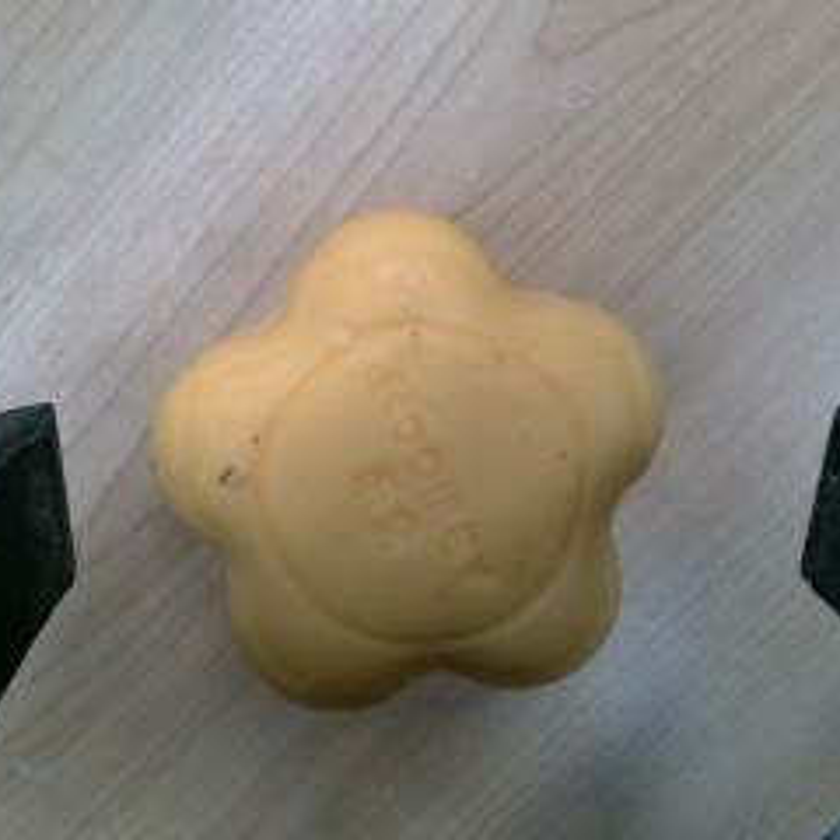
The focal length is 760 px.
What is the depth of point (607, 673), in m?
0.128
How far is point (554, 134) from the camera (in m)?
0.118
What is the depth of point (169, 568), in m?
0.125
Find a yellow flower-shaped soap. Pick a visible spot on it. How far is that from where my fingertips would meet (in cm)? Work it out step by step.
Where the fingertips would meet: pixel (425, 434), depth ≈ 11.2 cm
Yellow flower-shaped soap: pixel (404, 439), depth ≈ 8.7 cm
Ahead = object depth - fingertip depth = 8.7 - 11.2 = -2.5 cm
Right of the fingertips ≈ -0.5 cm
Down from the fingertips ≈ 0.0 cm
Distance = sqrt(ahead^2 + right^2 + down^2) = sqrt((-2.5)^2 + (-0.5)^2 + 0.0^2) = 2.5 cm
